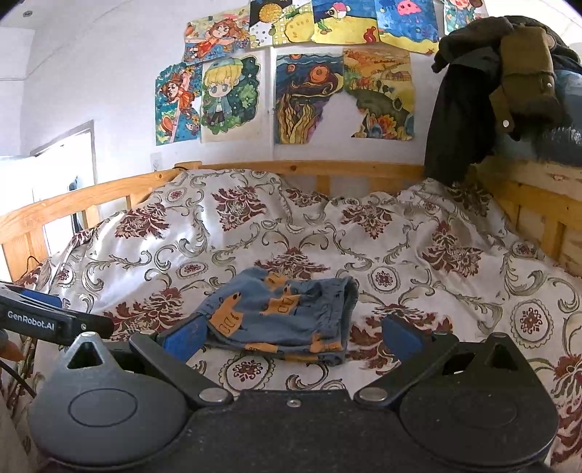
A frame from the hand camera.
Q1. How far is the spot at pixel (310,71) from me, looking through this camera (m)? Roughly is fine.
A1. 0.86 m

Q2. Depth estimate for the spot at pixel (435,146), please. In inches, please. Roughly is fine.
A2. 27 in

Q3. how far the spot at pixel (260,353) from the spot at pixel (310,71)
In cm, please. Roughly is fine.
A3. 98 cm

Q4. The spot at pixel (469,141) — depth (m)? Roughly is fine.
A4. 0.55 m

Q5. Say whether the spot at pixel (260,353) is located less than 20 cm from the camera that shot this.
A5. no

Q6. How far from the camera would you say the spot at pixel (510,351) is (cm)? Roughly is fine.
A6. 6 cm

